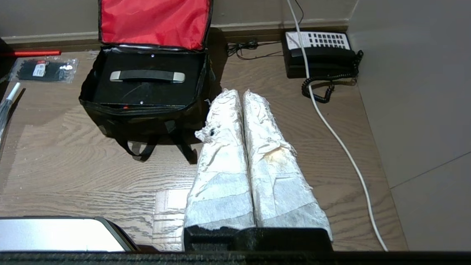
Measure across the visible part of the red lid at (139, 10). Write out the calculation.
True span ≈ 31.0 cm
Endpoints: (99, 8), (210, 16)
Span in pixels = sqrt((210 - 99)^2 + (16 - 8)^2) = 111 px
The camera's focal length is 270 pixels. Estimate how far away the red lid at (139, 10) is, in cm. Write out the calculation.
Distance = focal length * true span / span in pixels = 270 * 31.0 / 111 = 75.4 cm
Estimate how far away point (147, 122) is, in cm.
66.9
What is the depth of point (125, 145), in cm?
76.4
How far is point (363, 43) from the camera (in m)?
0.787
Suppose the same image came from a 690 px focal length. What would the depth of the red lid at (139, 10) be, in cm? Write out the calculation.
Distance = focal length * true span / span in pixels = 690 * 31.0 / 111 = 192.7 cm
